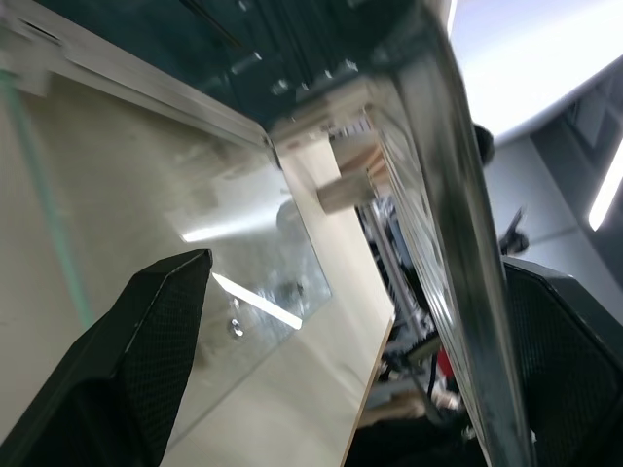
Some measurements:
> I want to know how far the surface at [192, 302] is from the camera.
About 3.3 in.
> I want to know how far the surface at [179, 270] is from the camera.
About 3.1 in.
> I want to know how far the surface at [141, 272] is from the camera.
About 3.0 in.
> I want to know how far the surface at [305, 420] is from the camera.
About 10.6 in.
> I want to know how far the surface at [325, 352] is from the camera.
About 13.7 in.
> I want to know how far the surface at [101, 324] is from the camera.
About 2.5 in.
